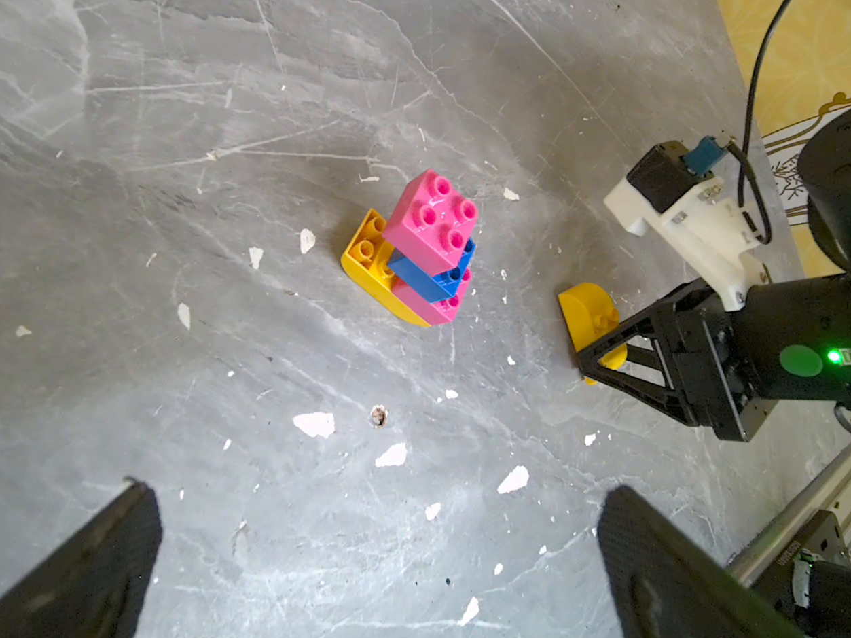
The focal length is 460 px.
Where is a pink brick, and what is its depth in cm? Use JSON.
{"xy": [434, 219], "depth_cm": 19.5}
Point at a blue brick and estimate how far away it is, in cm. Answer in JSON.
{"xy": [434, 287], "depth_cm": 22.2}
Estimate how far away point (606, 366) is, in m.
0.32
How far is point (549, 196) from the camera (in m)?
0.36
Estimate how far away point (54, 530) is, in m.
0.17
